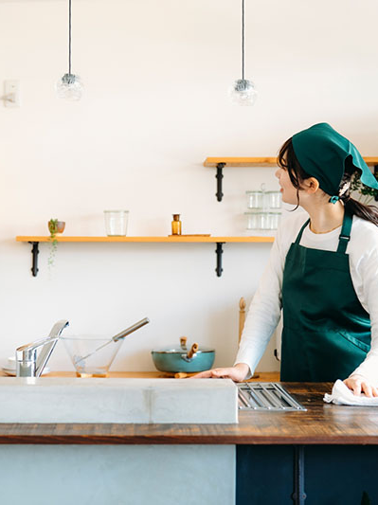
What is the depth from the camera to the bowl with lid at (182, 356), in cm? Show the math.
Edges: (151, 356), (215, 355)
Actual size across the line of sight ~ 32.1 cm
Size in the image = sqrt((215 - 151)**2 + (356 - 355)**2) = 64 px
Focal length ~ 670 px
Distance = focal length * actual size / size in the image = 670 * 32.1 / 64 = 336.0 cm
